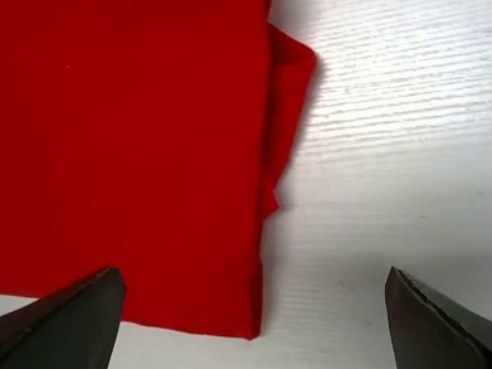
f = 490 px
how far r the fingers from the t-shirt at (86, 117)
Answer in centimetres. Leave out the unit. 19.3
